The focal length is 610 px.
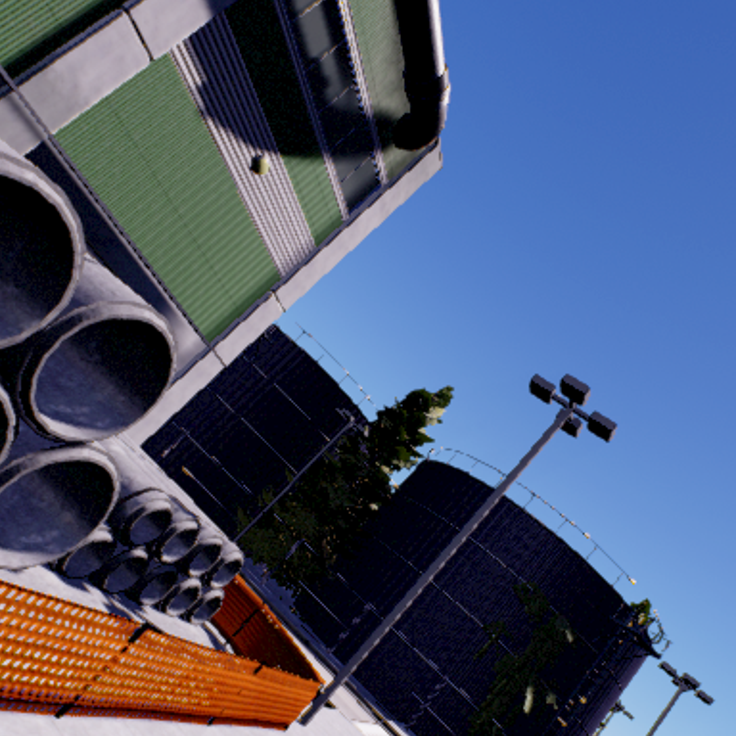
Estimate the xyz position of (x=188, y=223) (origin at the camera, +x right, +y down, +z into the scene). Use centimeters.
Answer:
(-429, -343, 1557)

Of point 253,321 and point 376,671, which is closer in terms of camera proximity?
point 253,321

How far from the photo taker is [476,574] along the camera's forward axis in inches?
1216

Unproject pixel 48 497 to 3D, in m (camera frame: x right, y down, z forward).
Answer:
(-4.80, 2.00, 9.45)

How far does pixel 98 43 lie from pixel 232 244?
567cm

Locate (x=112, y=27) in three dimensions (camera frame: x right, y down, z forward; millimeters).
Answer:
(-4598, -6107, 12064)

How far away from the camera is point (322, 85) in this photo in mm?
16582

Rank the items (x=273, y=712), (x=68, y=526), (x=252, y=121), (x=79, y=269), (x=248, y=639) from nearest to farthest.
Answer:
(x=79, y=269) → (x=68, y=526) → (x=273, y=712) → (x=248, y=639) → (x=252, y=121)

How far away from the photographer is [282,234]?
59.1 feet

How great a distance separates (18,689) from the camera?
5.13 metres

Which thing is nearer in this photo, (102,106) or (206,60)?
(102,106)

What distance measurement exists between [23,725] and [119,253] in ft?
37.0

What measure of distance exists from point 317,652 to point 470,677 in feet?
27.6

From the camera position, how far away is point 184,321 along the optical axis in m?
17.0

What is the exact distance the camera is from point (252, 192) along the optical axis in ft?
54.1

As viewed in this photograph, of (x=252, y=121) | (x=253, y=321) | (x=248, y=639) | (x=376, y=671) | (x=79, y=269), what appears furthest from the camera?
(x=376, y=671)

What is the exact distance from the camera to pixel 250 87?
14.9 m

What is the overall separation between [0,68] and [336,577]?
2971cm

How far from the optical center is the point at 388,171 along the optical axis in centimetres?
1993

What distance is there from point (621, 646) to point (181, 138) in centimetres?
3109

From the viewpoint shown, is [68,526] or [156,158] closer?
[68,526]

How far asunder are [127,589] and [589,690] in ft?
90.9

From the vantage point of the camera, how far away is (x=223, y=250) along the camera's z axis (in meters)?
16.8
